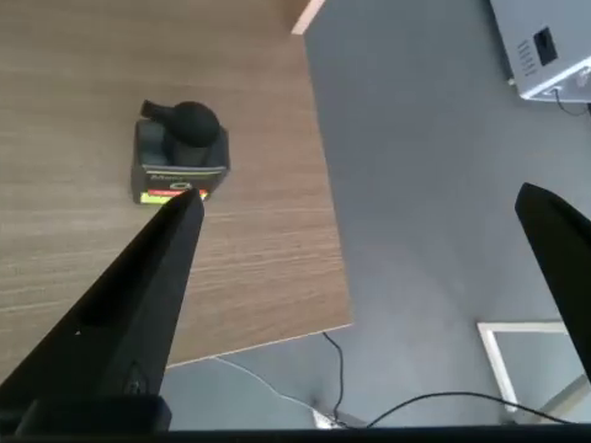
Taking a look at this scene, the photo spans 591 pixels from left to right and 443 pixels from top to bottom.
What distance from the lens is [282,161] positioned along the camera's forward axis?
0.440 meters

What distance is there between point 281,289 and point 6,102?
0.284m

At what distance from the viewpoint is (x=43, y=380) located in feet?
0.221

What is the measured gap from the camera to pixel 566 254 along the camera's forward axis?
0.301 feet

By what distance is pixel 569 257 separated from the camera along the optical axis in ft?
0.298

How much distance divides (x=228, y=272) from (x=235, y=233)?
0.129ft

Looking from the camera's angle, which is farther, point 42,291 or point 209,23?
point 209,23

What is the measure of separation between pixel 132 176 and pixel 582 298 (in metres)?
0.333

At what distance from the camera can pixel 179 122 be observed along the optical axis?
0.858 ft

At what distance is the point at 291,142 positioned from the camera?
45.1 cm

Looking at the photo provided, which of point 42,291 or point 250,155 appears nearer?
point 42,291

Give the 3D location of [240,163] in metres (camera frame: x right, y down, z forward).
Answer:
(-0.055, -0.060, 0.419)

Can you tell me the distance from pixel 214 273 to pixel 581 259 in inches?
12.98

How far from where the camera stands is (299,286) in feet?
1.364

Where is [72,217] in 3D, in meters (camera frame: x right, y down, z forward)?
(-0.184, -0.004, 0.347)

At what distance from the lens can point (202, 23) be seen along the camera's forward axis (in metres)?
0.436

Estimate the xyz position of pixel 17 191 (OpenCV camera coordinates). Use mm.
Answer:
(-219, -24, 336)

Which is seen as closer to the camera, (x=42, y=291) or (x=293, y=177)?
(x=42, y=291)

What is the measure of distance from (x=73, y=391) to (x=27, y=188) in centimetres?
33.2

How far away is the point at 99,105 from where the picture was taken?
0.376 metres

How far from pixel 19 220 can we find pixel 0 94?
10.7 cm
